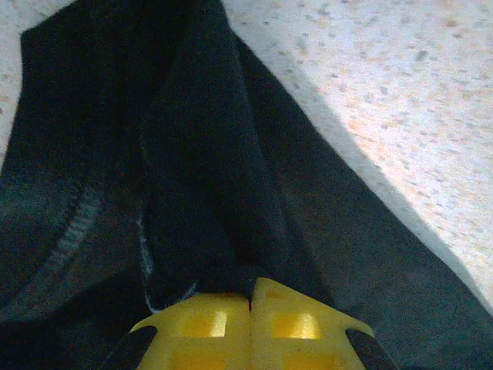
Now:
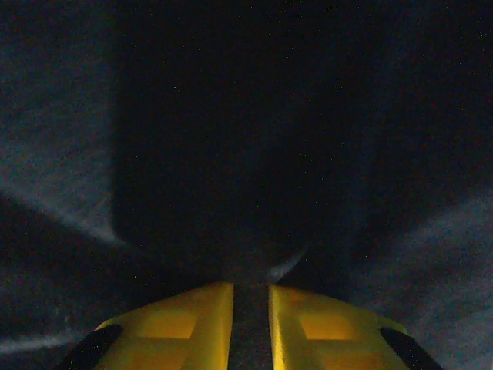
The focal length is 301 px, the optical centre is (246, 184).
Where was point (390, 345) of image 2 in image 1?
on the gripper
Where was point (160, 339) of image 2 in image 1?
on the gripper
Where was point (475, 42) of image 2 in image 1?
out of view
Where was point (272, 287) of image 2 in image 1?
on the gripper
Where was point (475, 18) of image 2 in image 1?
out of view
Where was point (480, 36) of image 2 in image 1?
out of view
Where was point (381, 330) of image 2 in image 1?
on the gripper
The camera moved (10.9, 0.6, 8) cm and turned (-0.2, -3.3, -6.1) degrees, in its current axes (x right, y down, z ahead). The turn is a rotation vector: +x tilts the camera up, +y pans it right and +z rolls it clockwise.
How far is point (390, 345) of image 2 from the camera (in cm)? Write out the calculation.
Same point in image 1: it moves with the camera, so can't triangulate
Depth ≈ 5.6 cm
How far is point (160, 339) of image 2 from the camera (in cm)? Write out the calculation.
Same point in image 1: it moves with the camera, so can't triangulate
Depth ≈ 5.8 cm
